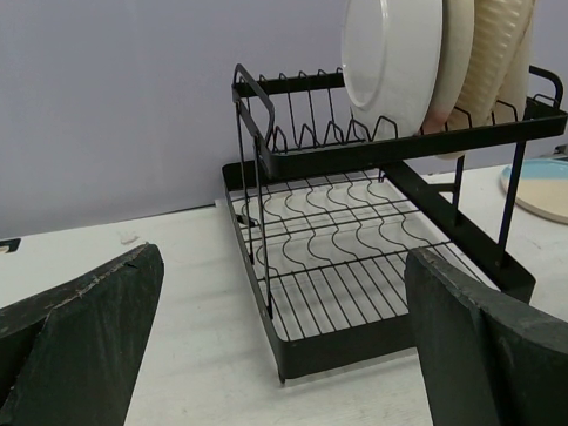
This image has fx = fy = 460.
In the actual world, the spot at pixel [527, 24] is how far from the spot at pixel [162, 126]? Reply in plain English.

Just about 515 mm.

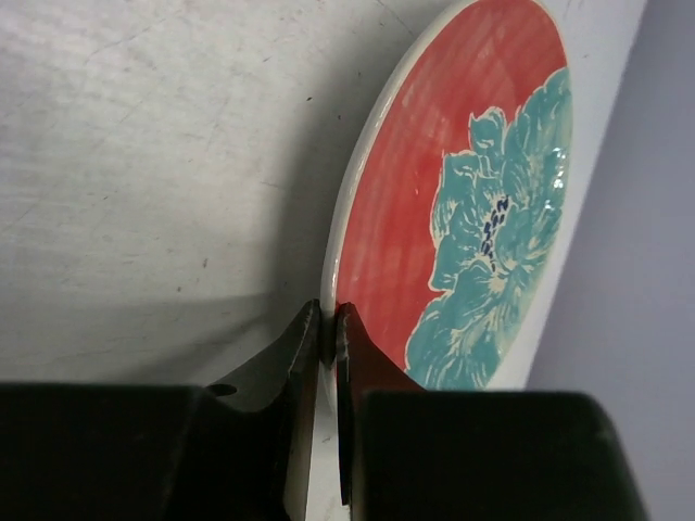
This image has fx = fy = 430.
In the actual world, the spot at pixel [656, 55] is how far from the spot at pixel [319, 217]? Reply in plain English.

Just about 460 mm.

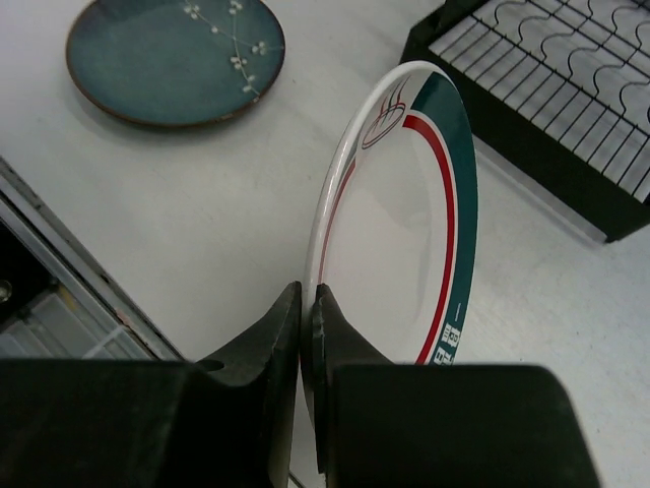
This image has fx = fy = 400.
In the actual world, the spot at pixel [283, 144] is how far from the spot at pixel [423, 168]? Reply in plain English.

Just about 204 mm.

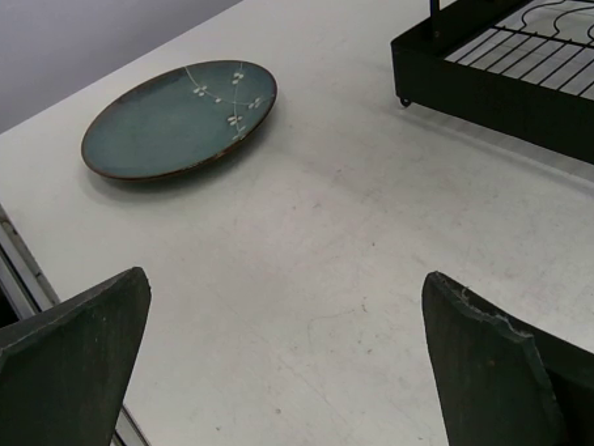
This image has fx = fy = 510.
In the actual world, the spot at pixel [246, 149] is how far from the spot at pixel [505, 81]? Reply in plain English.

Just about 246 mm.

